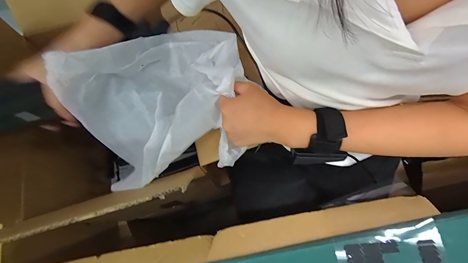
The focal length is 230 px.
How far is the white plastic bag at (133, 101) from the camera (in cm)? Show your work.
Endpoints: (56, 95), (243, 65)
Physical size ≈ 24.7 cm
Size in pixels = √((243 − 56)² + (95 − 65)²) = 189 px
Depth = focal length × physical size ÷ size in pixels = 230 × 24.7 ÷ 189 = 30.1 cm
